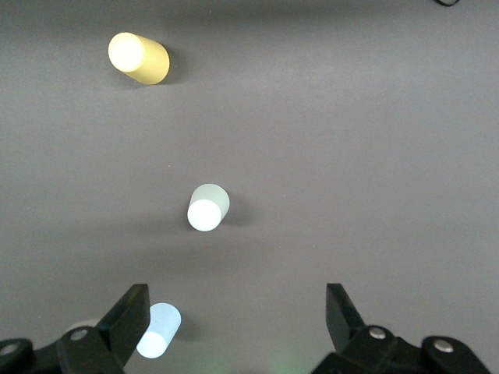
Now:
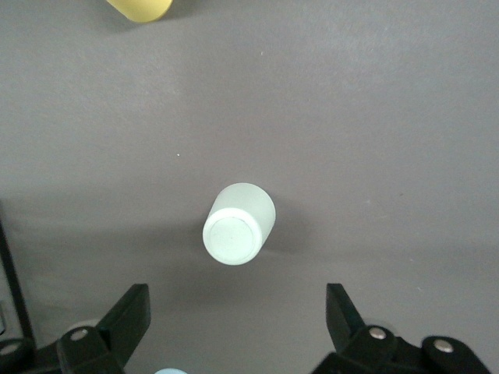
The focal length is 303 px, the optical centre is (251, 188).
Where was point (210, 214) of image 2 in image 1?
[190, 204]
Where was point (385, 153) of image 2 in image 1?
[292, 168]
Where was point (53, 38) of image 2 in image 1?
[86, 89]
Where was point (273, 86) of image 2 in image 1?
[227, 127]
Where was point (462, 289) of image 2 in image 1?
[336, 246]
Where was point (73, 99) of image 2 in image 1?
[98, 128]
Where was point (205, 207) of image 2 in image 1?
[185, 199]
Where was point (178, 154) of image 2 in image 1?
[168, 166]
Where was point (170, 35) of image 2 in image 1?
[164, 93]
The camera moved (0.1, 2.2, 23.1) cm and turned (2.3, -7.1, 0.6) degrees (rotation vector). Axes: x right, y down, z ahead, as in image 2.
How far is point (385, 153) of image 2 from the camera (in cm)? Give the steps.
Match in image 1: (292, 168)
Lens distortion: small
With the camera's turn undone = (292, 168) rotated by (-2.3, 7.1, -0.6) degrees = (331, 179)
Parallax in x = 331 − 385 = -54 px
Pixels from centre = 331 − 251 = 80 px
Depth = (focal length × move right − pixels from centre × move ahead) ÷ parallax = (303 × 0.1 − 80 × 23.1) ÷ (-54) = (30.3 − 1848) ÷ (-54) = -1817.7 ÷ (-54) = 33.7 cm
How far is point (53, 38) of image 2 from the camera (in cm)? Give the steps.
Match in image 1: (86, 89)
Lens distortion: small
With the camera's turn undone = (86, 89) rotated by (-2.3, 7.1, -0.6) degrees = (133, 109)
Parallax in x = 133 − 53 = 80 px
Pixels from centre = 133 − 251 = -118 px
Depth = (focal length × move right − pixels from centre × move ahead) ÷ parallax = (303 × 0.1 − (-118) × 23.1) ÷ 80 = (30.3 − (-2725.8)) ÷ 80 = 2756.1 ÷ 80 = 34.5 cm
